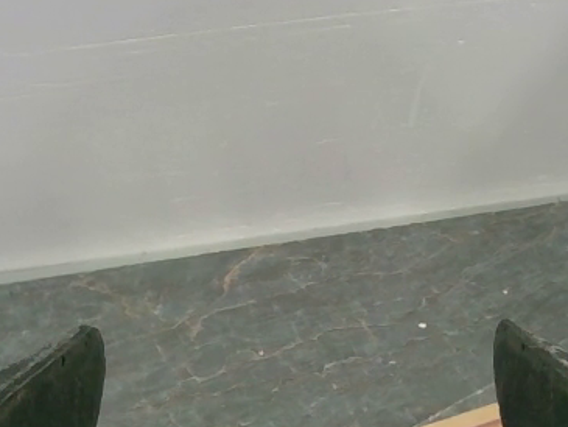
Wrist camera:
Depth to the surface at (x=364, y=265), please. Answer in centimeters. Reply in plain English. The distance from the camera to the surface at (x=364, y=265) is 71.1 cm.
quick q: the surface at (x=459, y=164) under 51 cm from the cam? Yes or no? no
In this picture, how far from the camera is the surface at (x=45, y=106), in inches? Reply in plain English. The z-distance from the camera to the surface at (x=45, y=106) is 25.6 in.
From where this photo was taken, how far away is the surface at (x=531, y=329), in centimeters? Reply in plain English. From the lens, the surface at (x=531, y=329) is about 62.7 cm away.
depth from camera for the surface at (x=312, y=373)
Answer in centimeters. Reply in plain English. The surface at (x=312, y=373) is at a depth of 60.6 cm.
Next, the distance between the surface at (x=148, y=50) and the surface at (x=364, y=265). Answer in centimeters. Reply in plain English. distance from the surface at (x=148, y=50) to the surface at (x=364, y=265) is roughly 30.3 cm
